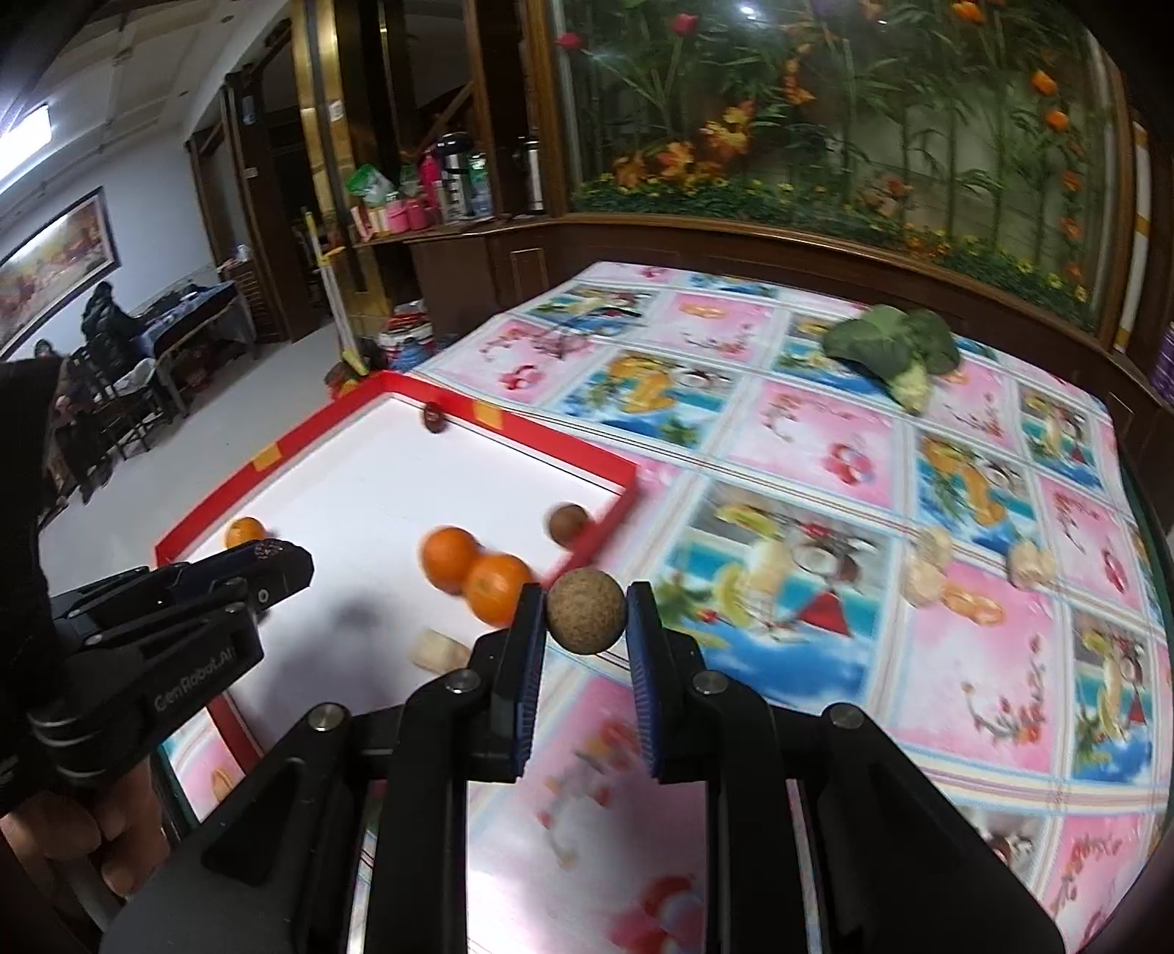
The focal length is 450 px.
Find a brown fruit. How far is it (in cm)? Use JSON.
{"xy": [585, 601], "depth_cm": 10.9}
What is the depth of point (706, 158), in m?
0.986
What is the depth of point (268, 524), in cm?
27.2
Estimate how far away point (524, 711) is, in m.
0.071
